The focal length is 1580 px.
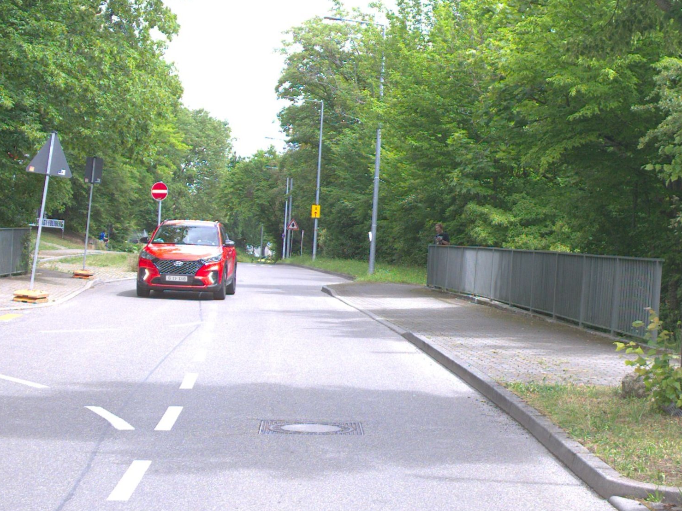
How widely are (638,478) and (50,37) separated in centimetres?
2677

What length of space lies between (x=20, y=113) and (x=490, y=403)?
66.5ft

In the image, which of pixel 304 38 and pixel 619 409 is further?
pixel 304 38

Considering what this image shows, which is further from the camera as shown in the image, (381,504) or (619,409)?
(619,409)

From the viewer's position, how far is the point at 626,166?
78.7ft

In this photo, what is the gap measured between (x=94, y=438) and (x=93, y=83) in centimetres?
2325

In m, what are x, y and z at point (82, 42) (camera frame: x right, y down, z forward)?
(-5.66, -4.65, 34.71)

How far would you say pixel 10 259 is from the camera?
34.2 meters

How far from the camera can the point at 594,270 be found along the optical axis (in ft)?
79.2

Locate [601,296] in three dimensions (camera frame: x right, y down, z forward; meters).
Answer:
(3.88, 0.61, 23.41)

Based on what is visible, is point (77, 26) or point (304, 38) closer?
point (77, 26)

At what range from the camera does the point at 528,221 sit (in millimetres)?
35003

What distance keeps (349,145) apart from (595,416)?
66455mm

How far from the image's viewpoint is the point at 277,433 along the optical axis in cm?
1200

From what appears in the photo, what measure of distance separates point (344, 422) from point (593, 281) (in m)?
12.2

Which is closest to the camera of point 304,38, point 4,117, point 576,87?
point 576,87

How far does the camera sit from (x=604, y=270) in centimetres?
2350

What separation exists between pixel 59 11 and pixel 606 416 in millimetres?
24145

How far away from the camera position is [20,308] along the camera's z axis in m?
25.5

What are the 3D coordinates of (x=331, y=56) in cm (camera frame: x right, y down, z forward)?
(-47, -960, 7690)

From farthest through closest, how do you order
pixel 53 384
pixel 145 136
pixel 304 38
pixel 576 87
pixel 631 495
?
pixel 304 38 > pixel 145 136 > pixel 576 87 > pixel 53 384 > pixel 631 495

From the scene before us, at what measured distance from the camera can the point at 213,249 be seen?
110 feet

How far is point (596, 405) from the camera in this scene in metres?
12.8
